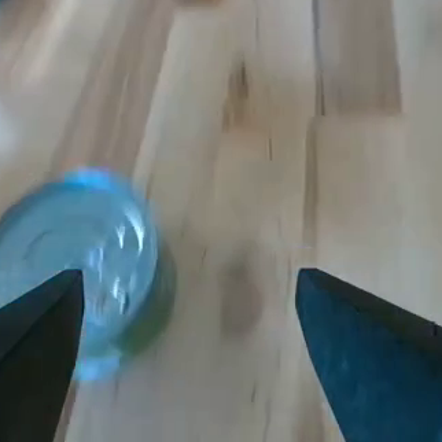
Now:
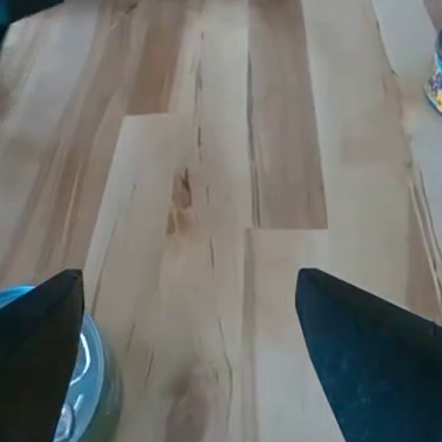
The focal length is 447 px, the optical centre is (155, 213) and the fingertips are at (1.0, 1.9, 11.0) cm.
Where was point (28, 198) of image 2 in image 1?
[78, 96]
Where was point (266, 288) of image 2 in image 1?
[330, 182]
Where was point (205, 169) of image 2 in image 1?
[263, 61]
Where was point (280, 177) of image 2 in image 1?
[349, 64]
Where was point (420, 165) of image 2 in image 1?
out of view
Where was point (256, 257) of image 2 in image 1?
[318, 149]
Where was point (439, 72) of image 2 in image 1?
out of view
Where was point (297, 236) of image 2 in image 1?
[366, 124]
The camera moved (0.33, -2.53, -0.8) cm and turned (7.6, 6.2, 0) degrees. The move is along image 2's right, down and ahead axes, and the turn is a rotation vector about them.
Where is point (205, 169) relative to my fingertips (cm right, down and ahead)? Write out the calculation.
Match in image 1: (263, 61)
Lens distortion: small
Corrected for the turn = (263, 61) rotated by (-7.6, -6.2, 0) degrees = (210, 127)
Shift in y = 127 − 169 = -42 px
Pixels from centre = 127 − 213 = -86 px
Depth = (focal length × move down − pixels from centre × move ahead) / shift = (447 × (-2.53) − (-86) × (-0.8)) / (-42) = (-1130.91 − 68.8) / (-42) = -1199.71 / (-42) = 28.6 cm
Right of the camera = (x − centre x) × depth / focal length = (205 − 155) × 28.6 / 447 = 3.2 cm
Down from the camera = (y − centre y) × depth / focal length = (169 − 213) × 28.6 / 447 = -2.8 cm
From the fingertips = (right, down, depth) − fingertips = (3.2, -2.8, 28.6) − (1.0, 1.9, 11.0) = (2.2, -4.7, 17.6) cm
Between the fingers? no
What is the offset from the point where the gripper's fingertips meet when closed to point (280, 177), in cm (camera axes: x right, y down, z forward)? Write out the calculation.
Match in image 1: (349, 64)
Lens distortion: small
Corrected for the turn = (349, 64) rotated by (-7.6, -6.2, 0) degrees = (289, 132)
Shift in y = 132 − 177 = -45 px
Pixels from centre = 132 − 213 = -81 px
Depth = (focal length × move down − pixels from centre × move ahead) / shift = (447 × (-2.53) − (-81) × (-0.8)) / (-45) = (-1130.91 − 64.8) / (-45) = -1195.71 / (-45) = 26.6 cm
Right of the camera = (x − centre x) × depth / focal length = (280 − 155) × 26.6 / 447 = 7.4 cm
Down from the camera = (y − centre y) × depth / focal length = (177 − 213) × 26.6 / 447 = -2.1 cm
From the fingertips = (right, down, depth) − fingertips = (7.4, -2.1, 26.6) − (1.0, 1.9, 11.0) = (6.4, -4.0, 15.6) cm
Between the fingers? no
